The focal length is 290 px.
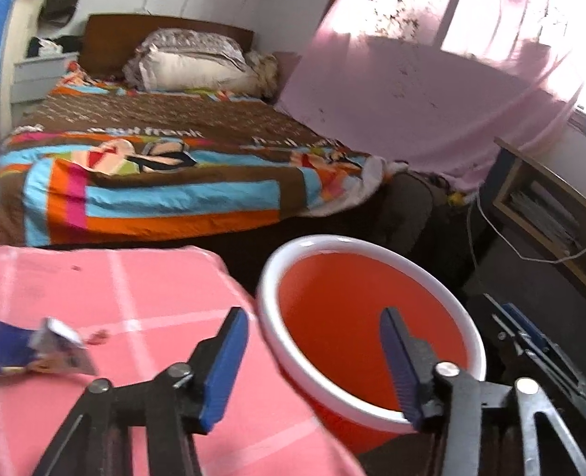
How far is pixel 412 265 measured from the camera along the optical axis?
390 millimetres

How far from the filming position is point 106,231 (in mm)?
409

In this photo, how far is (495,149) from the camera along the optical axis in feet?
2.435

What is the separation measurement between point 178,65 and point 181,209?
1452 millimetres

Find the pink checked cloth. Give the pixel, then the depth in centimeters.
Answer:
(166,319), 17.9 centimeters

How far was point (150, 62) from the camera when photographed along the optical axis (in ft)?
4.354

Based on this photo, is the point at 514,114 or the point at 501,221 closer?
the point at 501,221

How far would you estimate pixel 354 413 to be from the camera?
0.578ft

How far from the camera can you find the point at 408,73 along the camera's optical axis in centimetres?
103.1

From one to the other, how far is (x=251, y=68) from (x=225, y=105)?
0.632 meters

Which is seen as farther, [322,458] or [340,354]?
[340,354]

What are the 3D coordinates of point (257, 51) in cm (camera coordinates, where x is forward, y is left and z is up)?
(203.0, 32.3, 156.6)

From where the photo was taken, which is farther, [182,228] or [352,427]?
[182,228]

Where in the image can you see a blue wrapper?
(12, 347)

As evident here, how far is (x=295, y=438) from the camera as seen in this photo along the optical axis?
0.467ft

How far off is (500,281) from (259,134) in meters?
1.057

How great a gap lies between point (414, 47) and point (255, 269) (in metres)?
1.168

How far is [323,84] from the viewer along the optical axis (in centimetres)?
141.0

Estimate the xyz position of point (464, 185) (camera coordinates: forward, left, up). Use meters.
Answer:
(0.730, -0.505, 0.160)

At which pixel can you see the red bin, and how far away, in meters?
(362,310), 0.415 meters
